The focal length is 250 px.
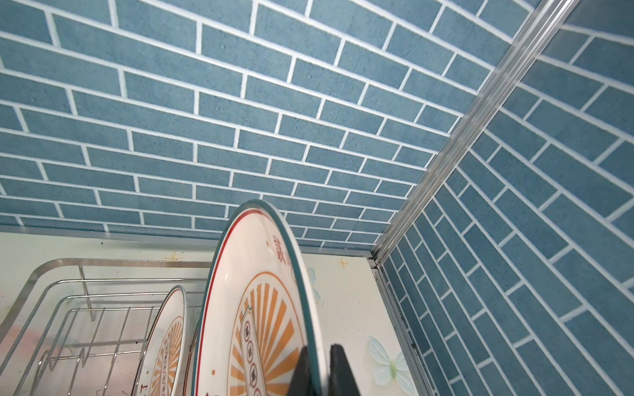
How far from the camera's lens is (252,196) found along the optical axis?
1.719 feet

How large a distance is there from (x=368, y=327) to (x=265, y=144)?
40.9 centimetres

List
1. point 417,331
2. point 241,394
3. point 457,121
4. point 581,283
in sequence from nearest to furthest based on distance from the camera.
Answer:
point 241,394
point 581,283
point 457,121
point 417,331

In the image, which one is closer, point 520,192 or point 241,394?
point 241,394

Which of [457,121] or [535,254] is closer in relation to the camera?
[535,254]

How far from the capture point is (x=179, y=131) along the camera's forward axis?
41.2cm

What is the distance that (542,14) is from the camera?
1.332 feet

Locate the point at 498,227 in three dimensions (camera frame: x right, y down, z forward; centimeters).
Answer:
(32.5, 5.1, 44.2)

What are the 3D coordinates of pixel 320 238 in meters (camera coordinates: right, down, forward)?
(0.011, 0.104, 0.657)

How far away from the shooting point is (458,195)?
0.527 meters

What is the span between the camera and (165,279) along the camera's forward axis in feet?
1.479

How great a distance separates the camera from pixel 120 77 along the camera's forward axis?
353mm

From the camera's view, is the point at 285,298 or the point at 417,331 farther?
the point at 417,331

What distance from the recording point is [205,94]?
0.387 m

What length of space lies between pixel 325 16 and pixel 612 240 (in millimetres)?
463

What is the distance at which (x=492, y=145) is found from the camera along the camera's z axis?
47.8cm

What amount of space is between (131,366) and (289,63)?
47.4cm

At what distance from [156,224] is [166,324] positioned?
252 mm

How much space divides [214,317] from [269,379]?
103mm

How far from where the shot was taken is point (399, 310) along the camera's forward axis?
0.637 metres

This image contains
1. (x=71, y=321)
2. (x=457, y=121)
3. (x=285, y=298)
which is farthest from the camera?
(x=457, y=121)

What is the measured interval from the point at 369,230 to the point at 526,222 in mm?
344

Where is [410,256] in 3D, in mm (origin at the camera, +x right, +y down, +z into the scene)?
(242, 144, 633)
